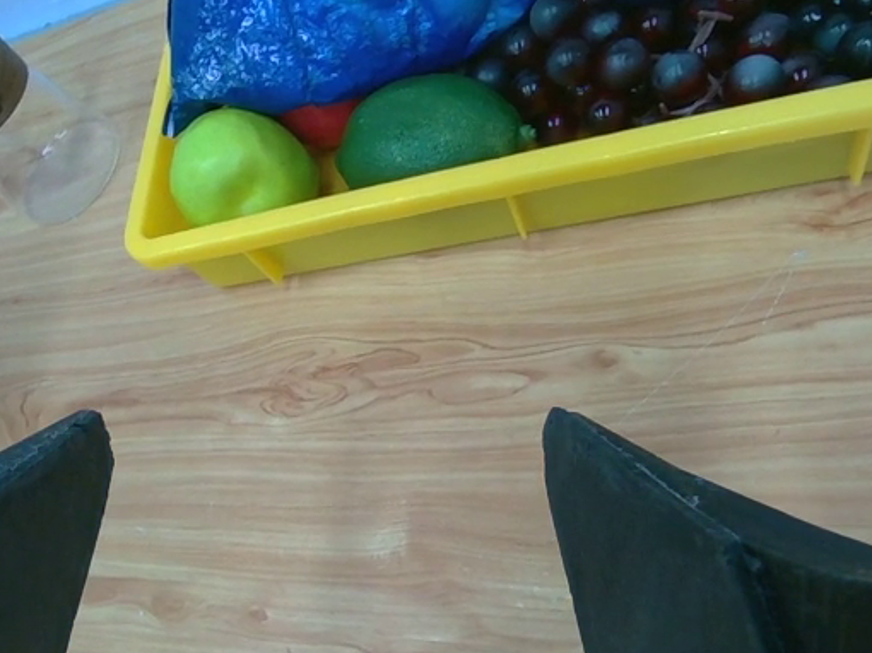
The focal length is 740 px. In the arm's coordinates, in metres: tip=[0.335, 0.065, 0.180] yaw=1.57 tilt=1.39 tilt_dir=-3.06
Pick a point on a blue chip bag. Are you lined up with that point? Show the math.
Blue chip bag: at (363, 4)
Spot straight below the gripper: (496, 574)
Error right in the image ~ -0.010 m
Error up in the image ~ 0.218 m
Image right, in the arm's axes = (cos(yaw), sin(yaw)) = (cos(1.57), sin(1.57)) = (0.001, 1.000)
Image up, in the arm's axes = (-sin(yaw), cos(yaw)) = (-1.000, 0.001)
Move = error right * image right + error up * image up = -0.010 * (0.001, 1.000) + 0.218 * (-1.000, 0.001) = (-0.218, -0.010) m
Goal = tip + move = (0.335, 0.065) + (-0.218, -0.010) = (0.117, 0.055) m
Distance to move = sqrt((-0.218)**2 + (-0.010)**2) = 0.218 m
Lined up (within 0.02 m)? 0.218 >= 0.02, so no
